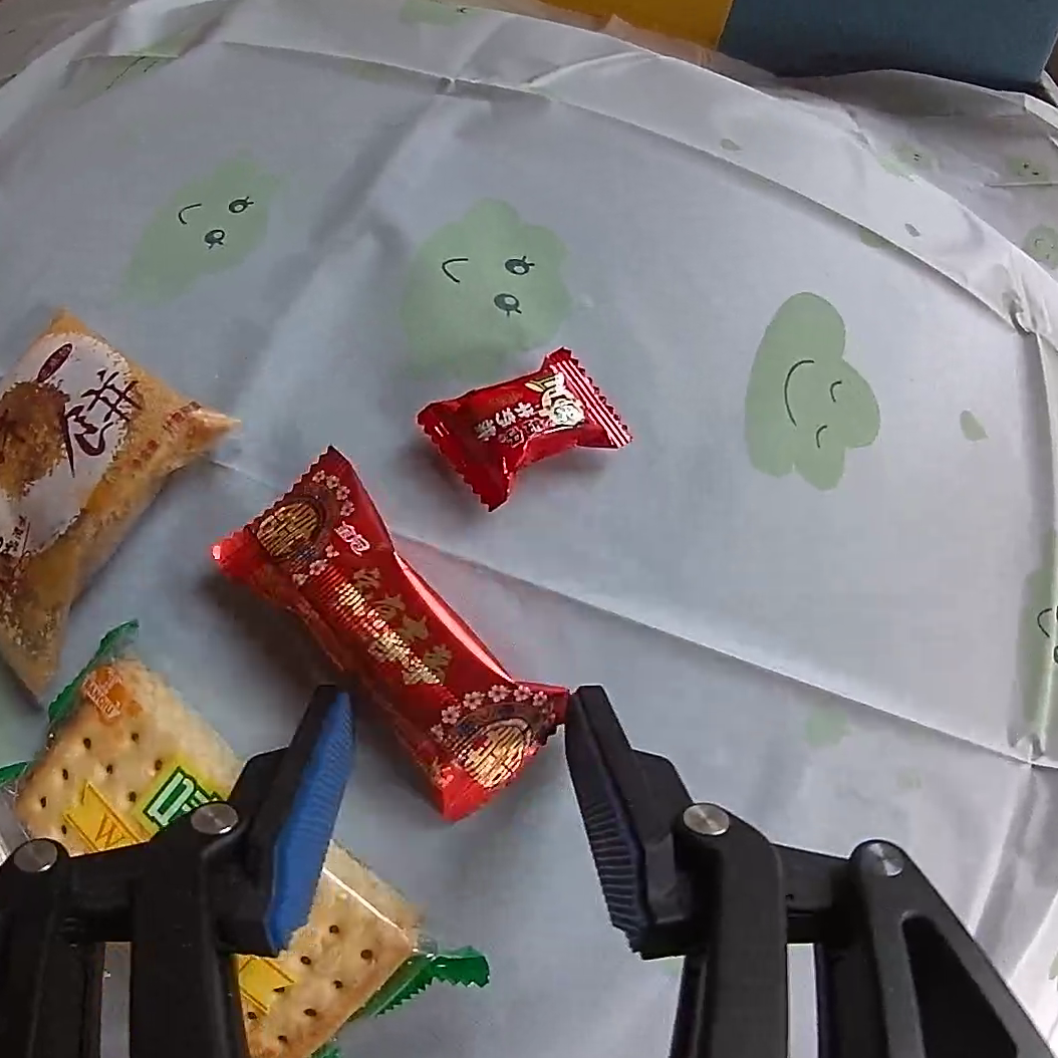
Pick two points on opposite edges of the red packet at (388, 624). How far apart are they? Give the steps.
Physical span ≈ 7.5 cm
Edge pixels: (277, 501), (520, 770)
Span in the image = sqrt((520 - 277)^2 + (770 - 501)^2) = 363 px
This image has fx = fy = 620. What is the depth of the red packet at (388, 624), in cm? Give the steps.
Distance = focal length * physical span / span in the image = 620 * 7.5 / 363 = 12.8 cm
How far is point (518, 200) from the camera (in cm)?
16.9
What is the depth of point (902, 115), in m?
0.395
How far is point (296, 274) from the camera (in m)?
0.161
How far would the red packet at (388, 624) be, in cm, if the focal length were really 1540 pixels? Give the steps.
Distance = focal length * physical span / span in the image = 1540 * 7.5 / 363 = 31.8 cm
